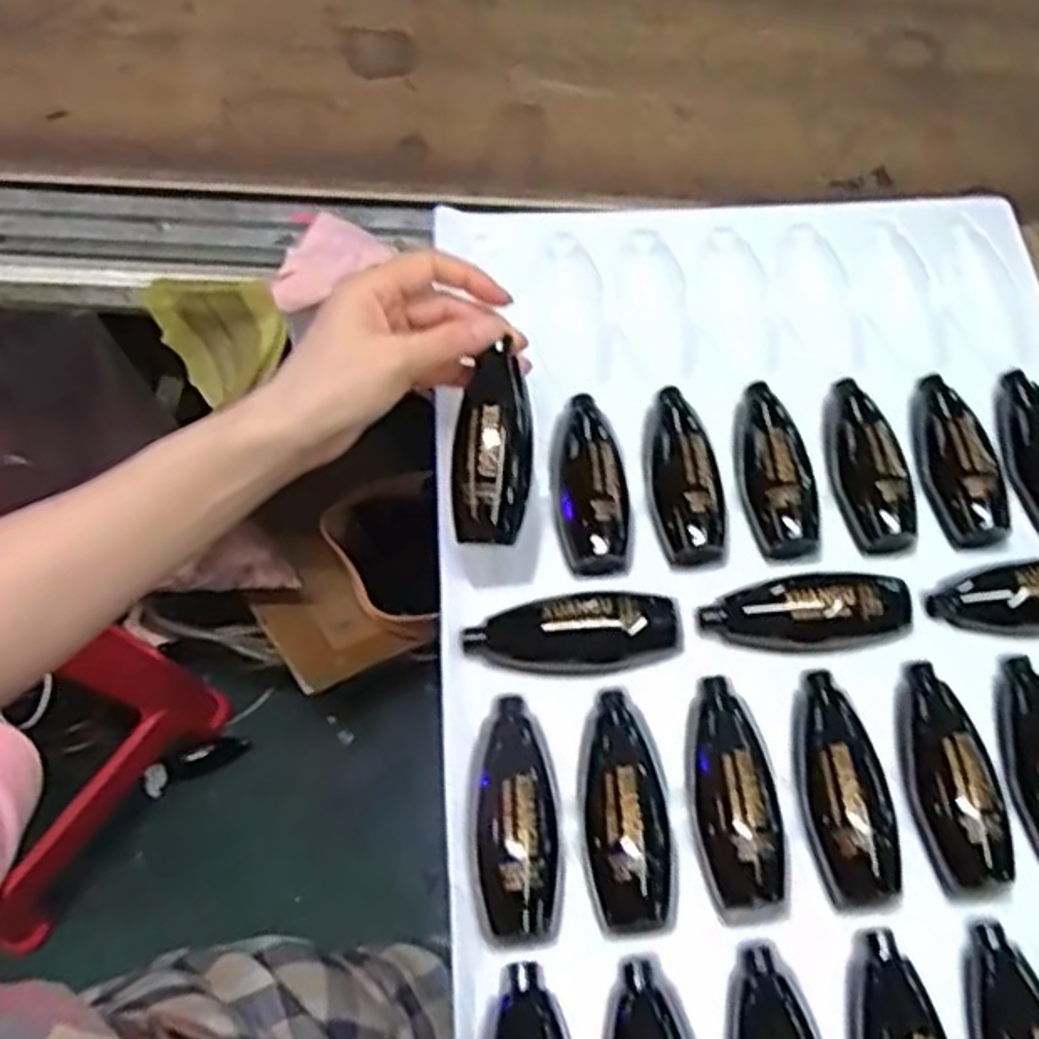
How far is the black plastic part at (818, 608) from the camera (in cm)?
46.7
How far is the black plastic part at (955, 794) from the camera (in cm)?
43.3
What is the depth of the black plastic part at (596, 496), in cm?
50.0
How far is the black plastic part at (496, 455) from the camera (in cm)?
44.7
